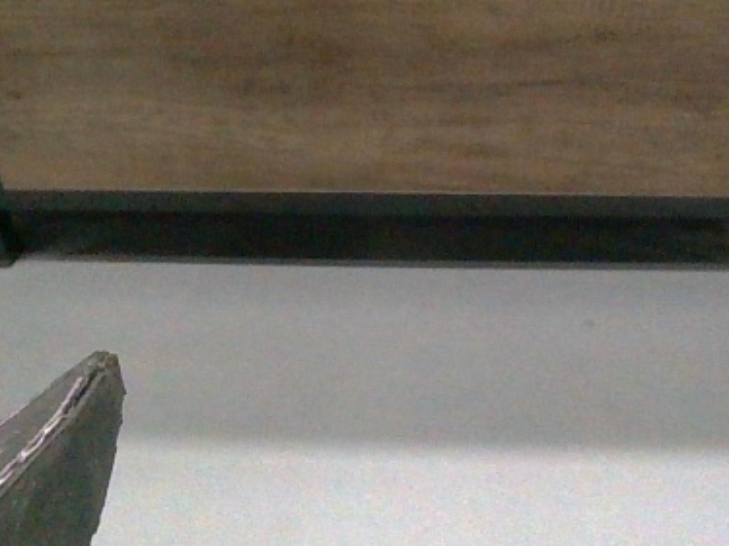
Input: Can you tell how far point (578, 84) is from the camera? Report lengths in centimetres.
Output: about 85.4 centimetres
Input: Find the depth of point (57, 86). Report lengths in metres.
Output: about 0.899 metres
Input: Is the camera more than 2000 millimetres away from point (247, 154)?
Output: no
